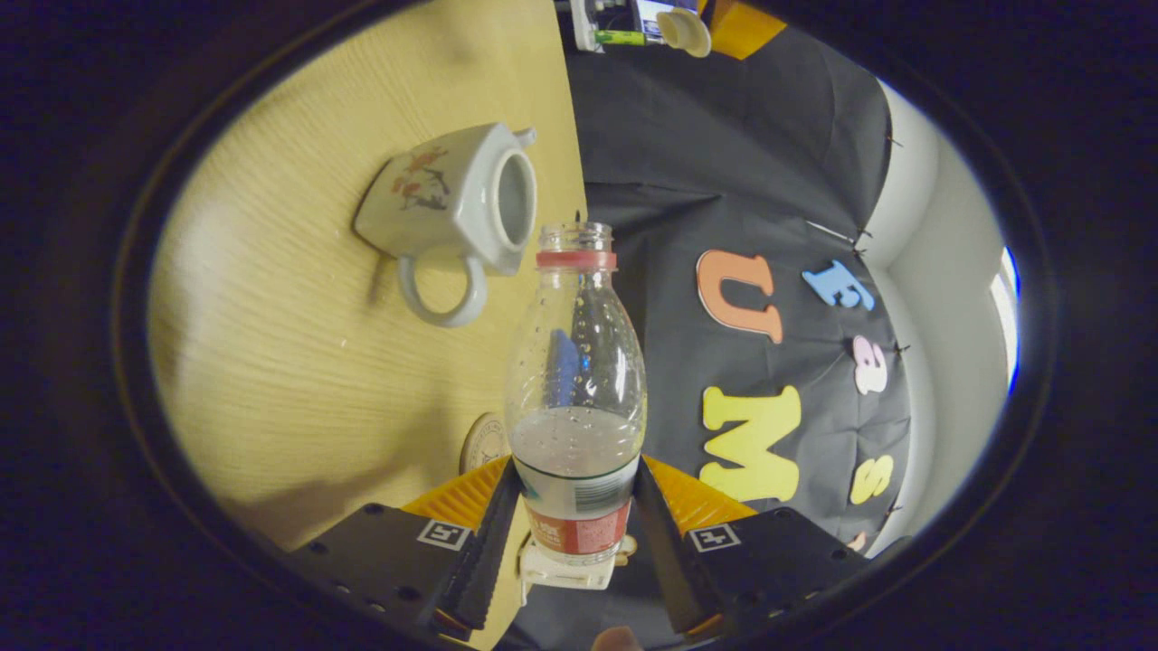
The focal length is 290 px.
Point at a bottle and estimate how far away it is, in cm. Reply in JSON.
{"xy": [576, 385], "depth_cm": 9.8}
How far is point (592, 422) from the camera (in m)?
0.099
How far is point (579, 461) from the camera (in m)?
0.099
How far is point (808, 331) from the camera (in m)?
0.752
